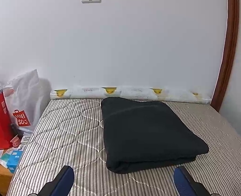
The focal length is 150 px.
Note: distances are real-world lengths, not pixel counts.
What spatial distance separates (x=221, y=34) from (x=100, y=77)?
2.276ft

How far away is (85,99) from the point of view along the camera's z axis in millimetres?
663

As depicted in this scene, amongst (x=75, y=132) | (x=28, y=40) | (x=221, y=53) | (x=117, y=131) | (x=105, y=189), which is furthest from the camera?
(x=221, y=53)

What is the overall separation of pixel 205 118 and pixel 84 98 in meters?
0.562

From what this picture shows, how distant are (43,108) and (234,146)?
2.774 feet

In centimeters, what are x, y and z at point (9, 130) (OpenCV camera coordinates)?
(-54.7, 13.1, 55.3)

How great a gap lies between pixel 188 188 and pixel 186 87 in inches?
29.11

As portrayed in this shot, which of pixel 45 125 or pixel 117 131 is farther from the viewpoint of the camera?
pixel 45 125

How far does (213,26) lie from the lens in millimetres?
590

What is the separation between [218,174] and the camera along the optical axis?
29.5 centimetres

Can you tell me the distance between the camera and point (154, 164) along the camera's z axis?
1.054 feet

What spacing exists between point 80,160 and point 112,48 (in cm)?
50.2

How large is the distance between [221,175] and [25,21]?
3.198ft

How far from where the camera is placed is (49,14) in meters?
0.537

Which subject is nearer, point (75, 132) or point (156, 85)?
point (75, 132)

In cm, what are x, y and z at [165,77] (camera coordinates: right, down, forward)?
(22.7, -11.0, 71.7)

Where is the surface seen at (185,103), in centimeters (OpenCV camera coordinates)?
(32.7, 1.8, 69.0)

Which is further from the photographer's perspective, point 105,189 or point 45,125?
point 45,125

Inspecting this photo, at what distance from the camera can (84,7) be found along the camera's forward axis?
55.2cm

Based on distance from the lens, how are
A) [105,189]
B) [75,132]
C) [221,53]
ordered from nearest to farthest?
[105,189]
[75,132]
[221,53]

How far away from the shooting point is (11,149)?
525 mm

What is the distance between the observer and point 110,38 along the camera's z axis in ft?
2.063

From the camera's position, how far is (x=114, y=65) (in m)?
0.681
